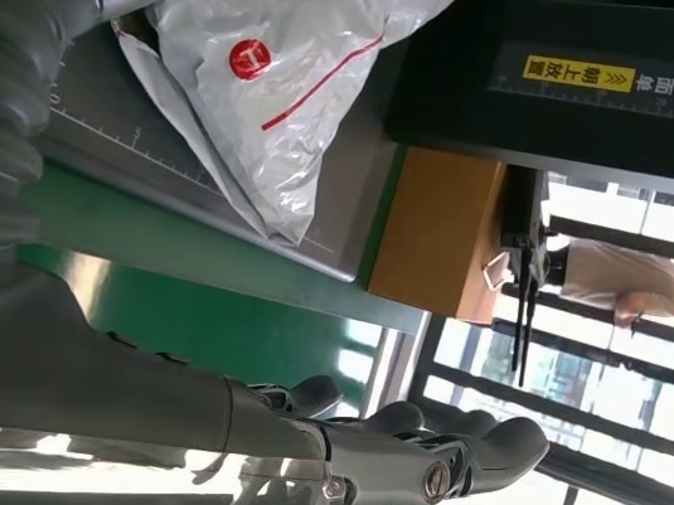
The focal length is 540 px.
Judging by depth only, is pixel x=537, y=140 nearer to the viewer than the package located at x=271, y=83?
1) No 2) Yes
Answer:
1
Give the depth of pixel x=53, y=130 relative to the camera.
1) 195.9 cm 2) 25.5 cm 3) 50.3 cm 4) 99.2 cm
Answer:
2
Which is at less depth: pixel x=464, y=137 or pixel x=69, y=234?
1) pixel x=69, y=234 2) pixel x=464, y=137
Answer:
1
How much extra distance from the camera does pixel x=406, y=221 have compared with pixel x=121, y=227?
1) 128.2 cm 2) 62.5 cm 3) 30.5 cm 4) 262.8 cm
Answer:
3
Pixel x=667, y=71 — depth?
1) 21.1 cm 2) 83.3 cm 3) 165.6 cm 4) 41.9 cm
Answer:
4
